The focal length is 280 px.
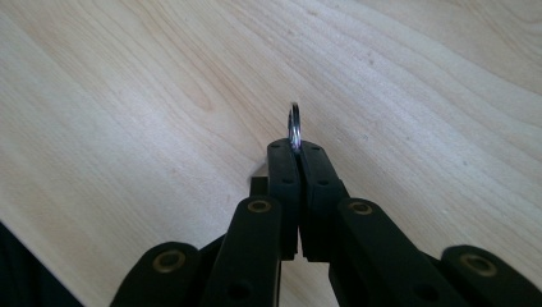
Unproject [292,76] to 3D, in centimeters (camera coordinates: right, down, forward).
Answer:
(1.2, -4.3, 15.4)

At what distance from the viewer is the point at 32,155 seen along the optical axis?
0.162m

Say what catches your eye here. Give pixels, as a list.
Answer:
- key ring [294,125]

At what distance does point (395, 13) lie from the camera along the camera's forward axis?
0.494 ft

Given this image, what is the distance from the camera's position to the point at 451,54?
0.488 feet

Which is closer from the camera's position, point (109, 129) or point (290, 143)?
point (290, 143)

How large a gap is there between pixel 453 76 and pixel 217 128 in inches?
5.16

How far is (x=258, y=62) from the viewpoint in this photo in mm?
155

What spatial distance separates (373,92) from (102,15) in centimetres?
16.1

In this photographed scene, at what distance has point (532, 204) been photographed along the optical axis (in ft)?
0.479

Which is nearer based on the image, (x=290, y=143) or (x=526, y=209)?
(x=290, y=143)

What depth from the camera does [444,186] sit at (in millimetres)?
149

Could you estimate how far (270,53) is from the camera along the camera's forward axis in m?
0.155

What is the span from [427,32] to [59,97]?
0.695 ft

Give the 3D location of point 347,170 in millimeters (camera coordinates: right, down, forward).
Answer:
(42, 10, 152)

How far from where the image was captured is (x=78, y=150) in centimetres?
16.1

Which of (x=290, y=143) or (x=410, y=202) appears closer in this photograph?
(x=290, y=143)

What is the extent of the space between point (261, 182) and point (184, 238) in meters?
0.086
